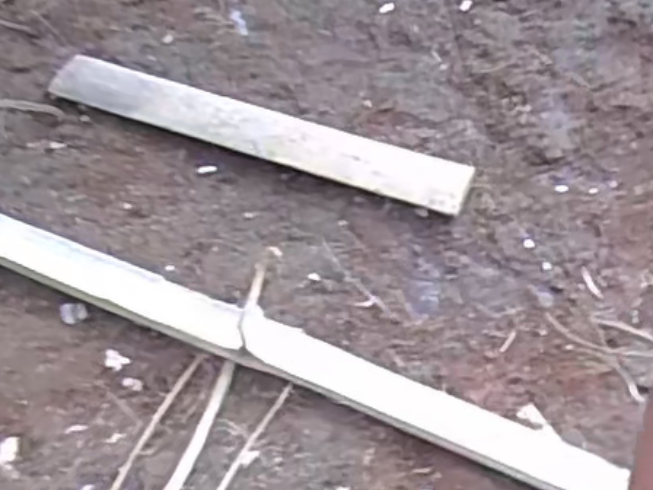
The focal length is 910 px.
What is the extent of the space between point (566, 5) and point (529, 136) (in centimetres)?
15.5

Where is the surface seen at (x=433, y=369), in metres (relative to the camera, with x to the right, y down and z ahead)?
(0.070, 0.081, 0.591)

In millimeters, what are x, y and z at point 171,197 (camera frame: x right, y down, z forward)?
(-115, -35, 680)

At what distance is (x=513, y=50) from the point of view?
76.0 centimetres

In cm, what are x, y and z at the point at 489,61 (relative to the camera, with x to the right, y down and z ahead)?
(13.5, -15.2, 75.2)

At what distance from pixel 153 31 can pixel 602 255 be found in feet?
1.366

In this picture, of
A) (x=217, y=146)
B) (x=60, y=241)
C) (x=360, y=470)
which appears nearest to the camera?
(x=360, y=470)

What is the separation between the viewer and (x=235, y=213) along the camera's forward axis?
67.1 cm

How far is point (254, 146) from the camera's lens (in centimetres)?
68.5

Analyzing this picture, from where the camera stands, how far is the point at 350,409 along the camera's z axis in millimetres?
565

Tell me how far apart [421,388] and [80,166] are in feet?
1.016

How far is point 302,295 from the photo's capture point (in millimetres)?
618

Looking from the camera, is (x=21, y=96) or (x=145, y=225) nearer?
(x=145, y=225)

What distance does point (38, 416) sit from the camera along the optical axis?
570mm

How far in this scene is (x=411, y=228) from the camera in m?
0.653

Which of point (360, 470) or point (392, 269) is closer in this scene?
point (360, 470)

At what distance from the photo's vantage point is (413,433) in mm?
554

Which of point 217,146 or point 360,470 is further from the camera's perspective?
point 217,146

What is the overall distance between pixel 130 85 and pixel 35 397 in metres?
0.264

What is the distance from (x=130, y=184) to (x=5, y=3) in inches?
9.63

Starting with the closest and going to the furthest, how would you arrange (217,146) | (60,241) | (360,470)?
(360,470) → (60,241) → (217,146)

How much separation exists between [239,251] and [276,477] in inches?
6.77

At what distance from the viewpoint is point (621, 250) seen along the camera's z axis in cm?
64.5
